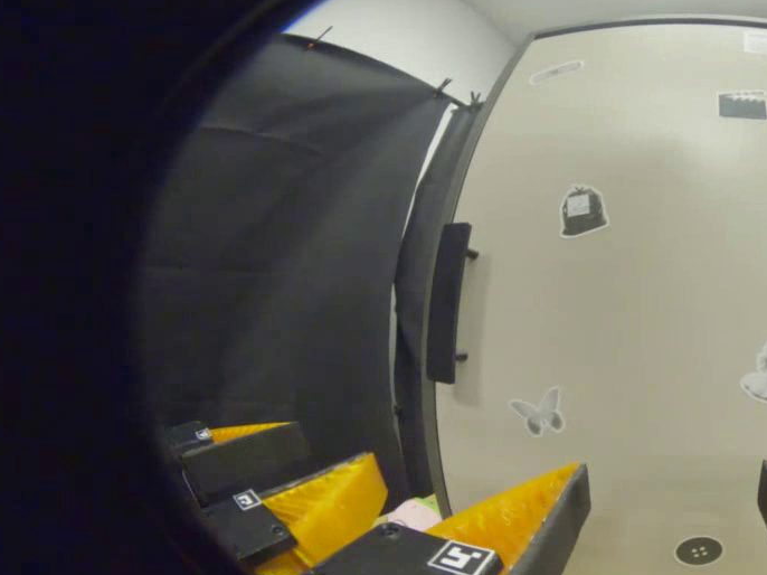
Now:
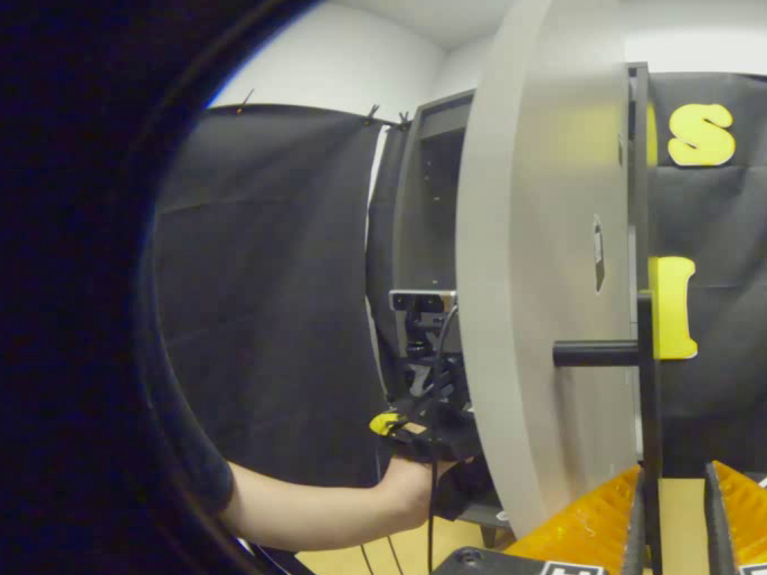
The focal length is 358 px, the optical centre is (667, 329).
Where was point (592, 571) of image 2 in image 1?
on the gripper
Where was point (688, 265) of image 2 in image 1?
out of view
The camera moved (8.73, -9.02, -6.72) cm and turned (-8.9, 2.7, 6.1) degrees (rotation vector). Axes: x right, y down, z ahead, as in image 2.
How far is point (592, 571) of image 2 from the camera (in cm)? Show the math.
Same point in image 1: it moves with the camera, so can't triangulate
Depth ≈ 6.1 cm
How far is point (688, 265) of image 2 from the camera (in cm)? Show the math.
Same point in image 1: out of view, so can't triangulate
Depth ≈ 85.4 cm
